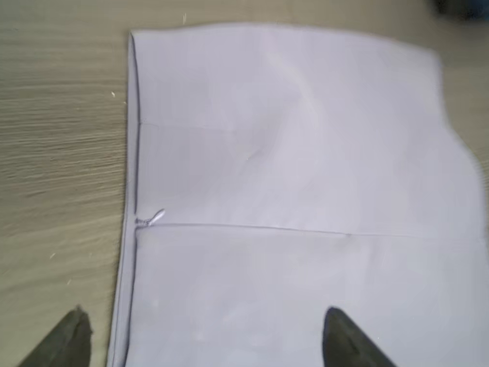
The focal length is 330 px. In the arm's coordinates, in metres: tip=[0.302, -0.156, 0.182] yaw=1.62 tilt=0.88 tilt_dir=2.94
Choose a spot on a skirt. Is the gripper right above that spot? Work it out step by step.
Skirt: at (304, 167)
Going straight down, the gripper lands at: (132, 301)
Offset right in the picture: about 0.164 m
Offset up in the picture: about 0.113 m
Picture right, in the arm's axes = (cos(yaw), sin(yaw)) = (cos(1.62), sin(1.62)) = (-0.049, 0.999)
Picture up, in the arm's axes = (-sin(yaw), cos(yaw)) = (-0.999, -0.049)
Move = offset right * picture right + offset up * picture up = 0.164 * (-0.049, 0.999) + 0.113 * (-0.999, -0.049) = (-0.121, 0.158) m
Target = tip + move = (0.302, -0.156) + (-0.121, 0.158) = (0.181, 0.002) m
Distance to move = sqrt((-0.121)^2 + 0.158^2) = 0.199 m
Lined up (within 0.02 m)? 0.199 >= 0.02, so no
